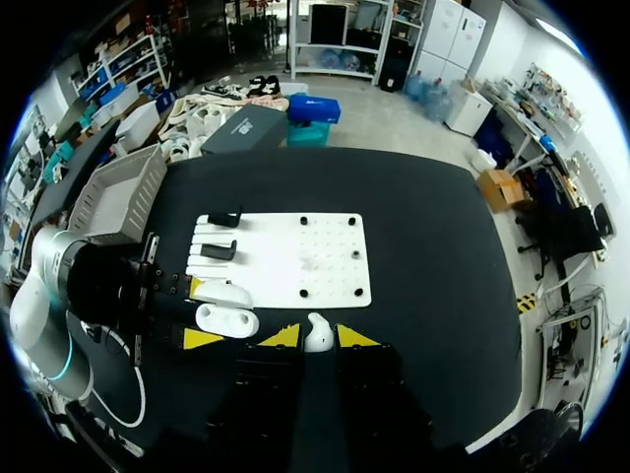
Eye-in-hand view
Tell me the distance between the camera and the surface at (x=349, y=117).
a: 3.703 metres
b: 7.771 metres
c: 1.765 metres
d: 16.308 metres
c
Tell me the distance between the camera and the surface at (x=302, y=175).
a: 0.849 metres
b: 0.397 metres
b
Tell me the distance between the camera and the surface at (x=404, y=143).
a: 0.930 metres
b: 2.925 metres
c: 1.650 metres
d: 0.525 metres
c
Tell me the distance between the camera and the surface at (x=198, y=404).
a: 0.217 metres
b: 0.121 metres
a
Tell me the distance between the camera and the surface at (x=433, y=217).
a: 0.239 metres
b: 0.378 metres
b
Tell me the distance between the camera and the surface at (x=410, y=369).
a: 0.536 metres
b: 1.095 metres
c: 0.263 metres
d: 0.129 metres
c
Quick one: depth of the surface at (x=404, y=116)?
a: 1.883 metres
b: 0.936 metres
a
